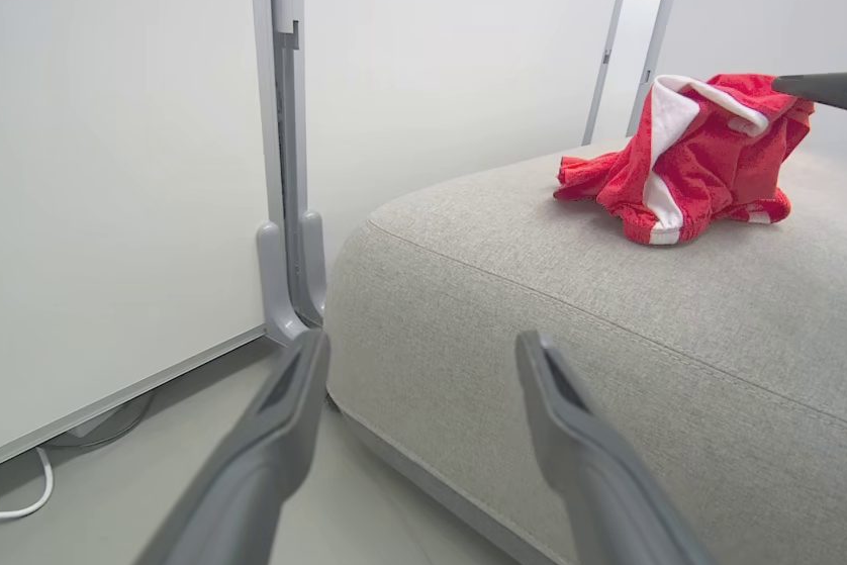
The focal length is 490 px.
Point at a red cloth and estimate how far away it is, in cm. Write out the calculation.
Position in the image: (693, 171)
Endpoints: (684, 78), (684, 240)
Size in pixels = 240 - 78 = 162 px
Actual size ≈ 12.4 cm
Distance = focal length · actual size / size in pixels = 490 · 12.4 / 162 = 37.5 cm
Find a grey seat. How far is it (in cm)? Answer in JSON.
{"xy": [769, 348], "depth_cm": 31.6}
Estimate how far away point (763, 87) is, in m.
0.380
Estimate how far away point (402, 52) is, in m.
0.787
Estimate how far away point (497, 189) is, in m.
0.527
